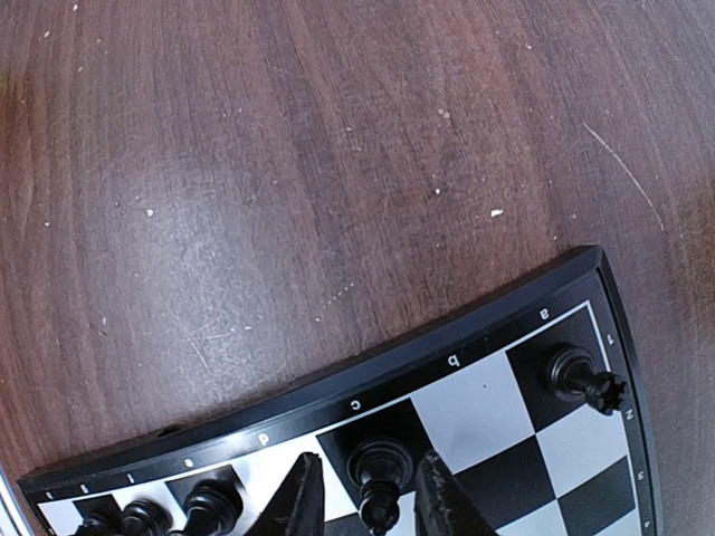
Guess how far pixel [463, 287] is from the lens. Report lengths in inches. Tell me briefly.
Depth: 4.9 inches.
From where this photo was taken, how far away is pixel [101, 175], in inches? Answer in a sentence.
The camera is 5.1 inches from pixel [101, 175].
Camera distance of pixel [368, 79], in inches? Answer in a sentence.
The camera is 4.9 inches from pixel [368, 79].
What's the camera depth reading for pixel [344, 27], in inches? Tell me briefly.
5.0 inches from the camera.
